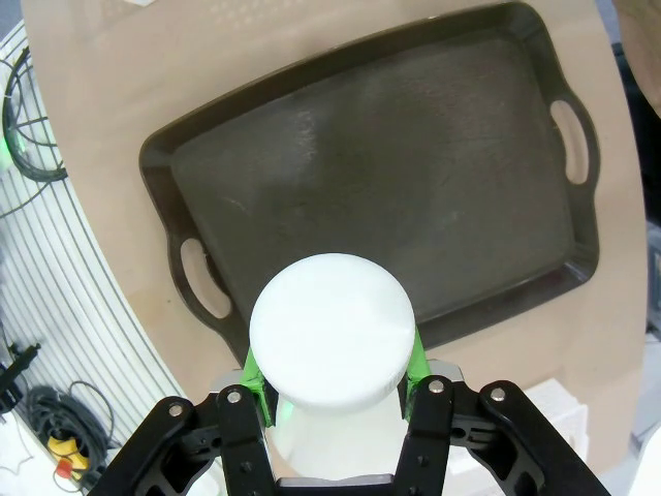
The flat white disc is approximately 5 cm in width.
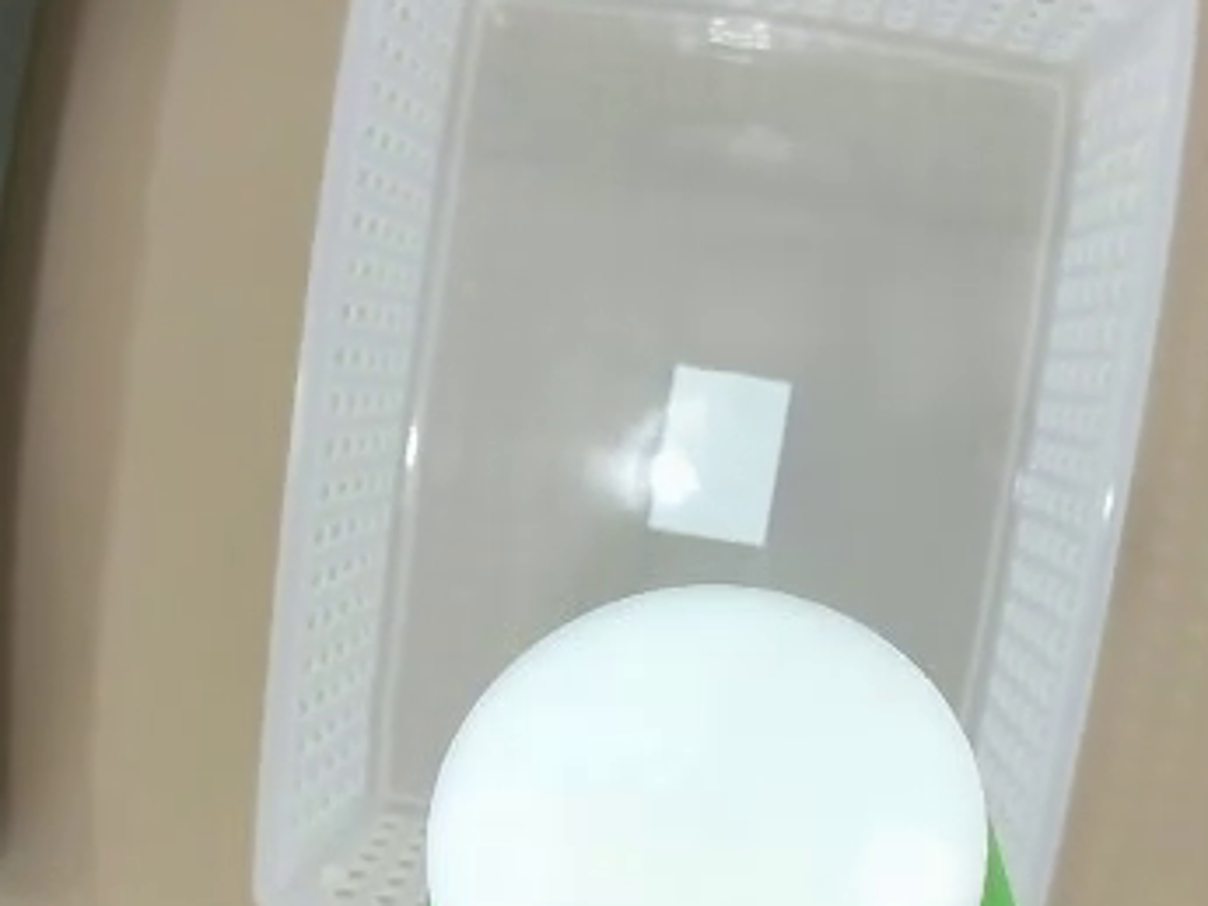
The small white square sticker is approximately 4 cm in width.
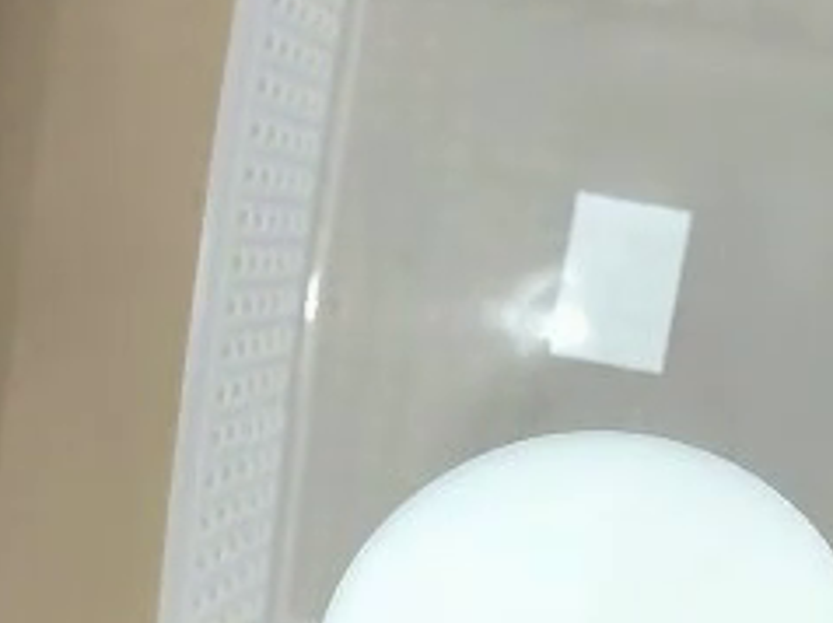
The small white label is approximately 4 cm in width.
